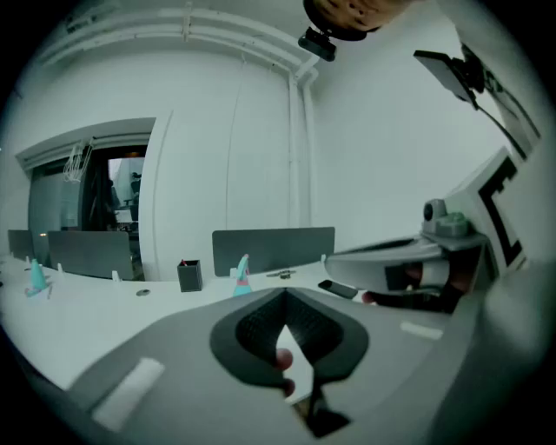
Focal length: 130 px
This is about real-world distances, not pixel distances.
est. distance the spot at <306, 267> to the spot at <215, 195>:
75cm
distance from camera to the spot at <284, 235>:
72cm
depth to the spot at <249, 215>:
89cm
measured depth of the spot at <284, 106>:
101cm
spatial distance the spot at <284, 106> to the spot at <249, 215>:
109cm
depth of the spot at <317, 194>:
113cm
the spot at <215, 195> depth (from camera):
77cm
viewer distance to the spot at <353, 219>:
91cm
